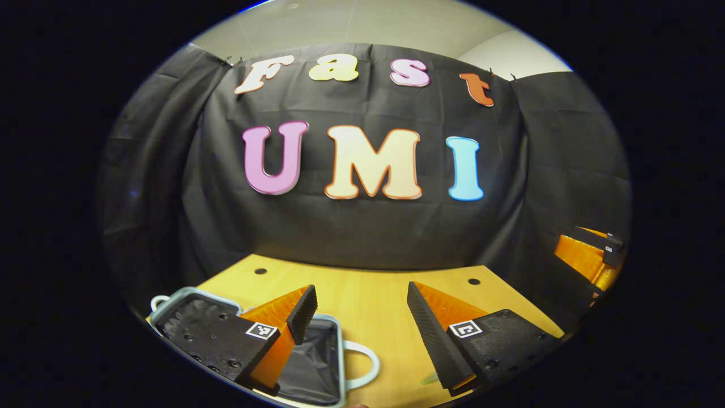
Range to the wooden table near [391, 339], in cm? That's 31.0 centimeters.
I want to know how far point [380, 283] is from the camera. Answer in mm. Looks like 577 millimeters.
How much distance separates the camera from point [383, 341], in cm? Approximately 30.3 centimeters.
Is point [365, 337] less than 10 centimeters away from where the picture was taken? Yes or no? no
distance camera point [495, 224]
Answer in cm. I'd say 63.0 centimeters.
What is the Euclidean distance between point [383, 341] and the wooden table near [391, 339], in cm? Best guess: 2.0 centimeters.
